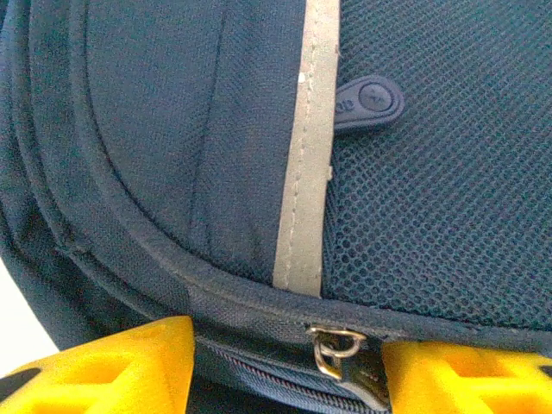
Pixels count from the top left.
Quick one: depth of the surface at (16, 332)? Estimated at 6.3 inches.
How far away from the viewer does the surface at (221, 219) sit? I'd estimate 3.5 inches.
Estimate the distance from the camera to the surface at (386, 390). Looks like 3.5 inches.
Say the depth of the surface at (272, 108). It's about 3.8 inches away.
How far back from the lens is the surface at (243, 69)? The surface at (243, 69) sits about 4.1 inches away.
Let me know the depth of the surface at (250, 78). 4.0 inches.
depth from camera for the surface at (236, 216) 3.5 inches or so.
